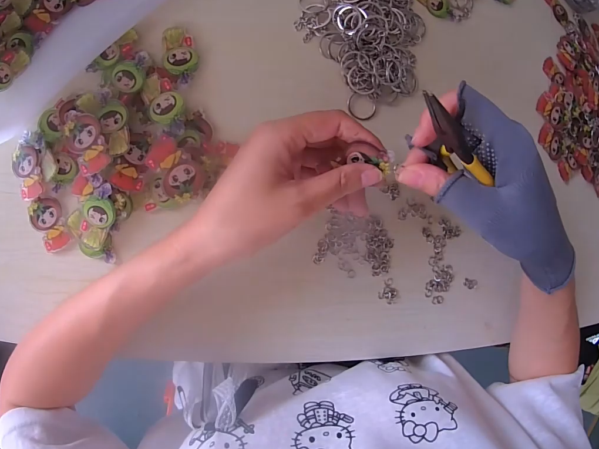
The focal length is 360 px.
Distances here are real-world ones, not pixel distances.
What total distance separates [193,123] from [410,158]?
15.3cm

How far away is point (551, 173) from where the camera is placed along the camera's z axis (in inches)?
12.89

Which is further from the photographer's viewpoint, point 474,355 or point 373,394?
point 474,355

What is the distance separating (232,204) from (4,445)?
0.26 metres

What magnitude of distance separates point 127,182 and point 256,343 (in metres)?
0.17

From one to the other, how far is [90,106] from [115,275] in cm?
12.5

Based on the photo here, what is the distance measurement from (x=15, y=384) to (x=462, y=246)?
39.6 centimetres

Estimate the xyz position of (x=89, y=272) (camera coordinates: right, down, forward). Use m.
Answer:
(-0.165, 0.037, 0.249)

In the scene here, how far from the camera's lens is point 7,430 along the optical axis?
17.3 cm

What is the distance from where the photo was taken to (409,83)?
272 millimetres

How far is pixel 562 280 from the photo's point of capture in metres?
0.19

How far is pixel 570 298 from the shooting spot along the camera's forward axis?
21.2 centimetres

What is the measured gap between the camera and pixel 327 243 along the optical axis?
11.16 inches

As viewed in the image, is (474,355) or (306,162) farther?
(474,355)

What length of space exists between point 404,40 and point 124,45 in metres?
0.23

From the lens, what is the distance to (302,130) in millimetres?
195

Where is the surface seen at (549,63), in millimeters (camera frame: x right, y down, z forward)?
(289, -183, 307)

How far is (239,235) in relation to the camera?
0.19 m

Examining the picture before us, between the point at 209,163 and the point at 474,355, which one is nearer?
the point at 209,163

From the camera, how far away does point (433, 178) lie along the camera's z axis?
0.20m

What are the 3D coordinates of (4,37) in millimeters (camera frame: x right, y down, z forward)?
(-215, -148, 176)
